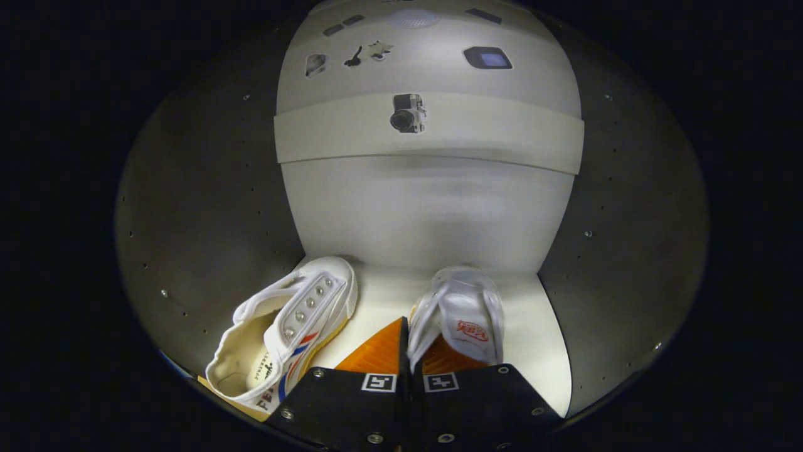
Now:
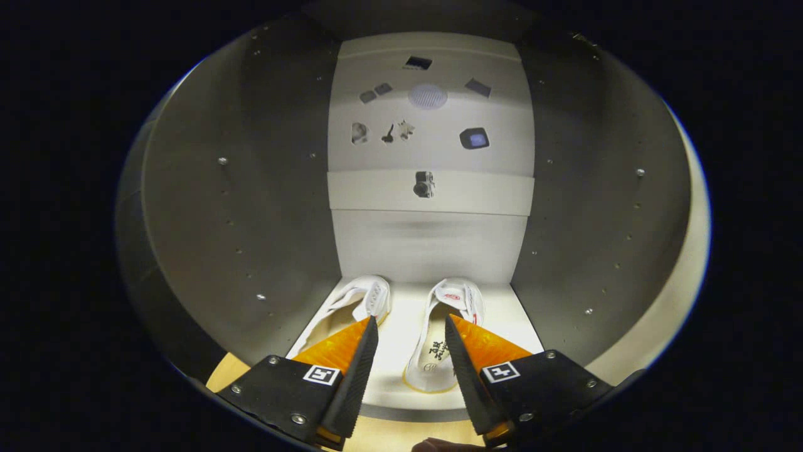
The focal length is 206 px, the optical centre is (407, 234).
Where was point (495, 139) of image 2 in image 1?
[520, 62]
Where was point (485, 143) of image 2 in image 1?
[506, 64]
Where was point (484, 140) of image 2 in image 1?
[503, 61]
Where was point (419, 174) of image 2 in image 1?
[399, 99]
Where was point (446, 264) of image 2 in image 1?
[449, 241]
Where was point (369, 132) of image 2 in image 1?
[328, 60]
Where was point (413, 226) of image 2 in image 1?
[394, 181]
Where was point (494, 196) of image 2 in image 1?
[525, 136]
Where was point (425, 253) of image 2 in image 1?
[415, 224]
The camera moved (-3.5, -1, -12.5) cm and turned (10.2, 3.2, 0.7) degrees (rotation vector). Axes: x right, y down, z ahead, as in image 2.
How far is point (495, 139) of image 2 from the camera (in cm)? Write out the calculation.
Match in image 1: (520, 62)
Lens distortion: too large to triangulate
Depth: about 26.6 cm
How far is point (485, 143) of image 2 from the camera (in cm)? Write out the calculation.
Match in image 1: (506, 64)
Lens distortion: too large to triangulate
Depth: about 27.1 cm
